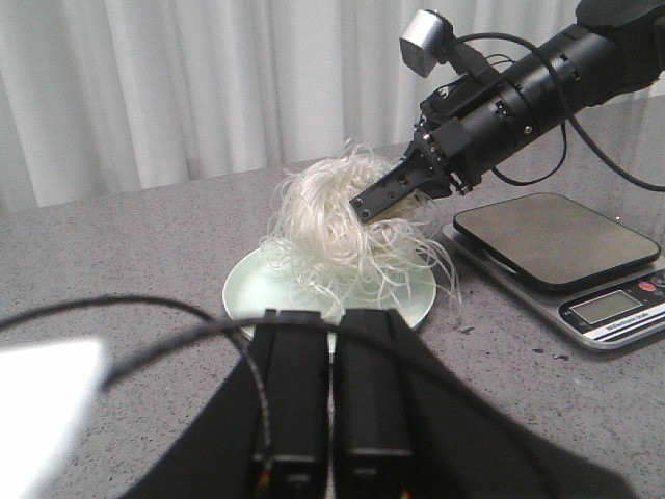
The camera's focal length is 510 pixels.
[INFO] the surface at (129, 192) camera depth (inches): 27.4
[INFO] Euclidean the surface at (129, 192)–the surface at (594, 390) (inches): 23.4
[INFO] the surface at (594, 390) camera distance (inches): 13.8
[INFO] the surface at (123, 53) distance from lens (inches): 24.6
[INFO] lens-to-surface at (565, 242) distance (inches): 18.0
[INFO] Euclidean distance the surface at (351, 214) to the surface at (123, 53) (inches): 16.0
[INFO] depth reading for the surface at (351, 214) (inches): 15.5
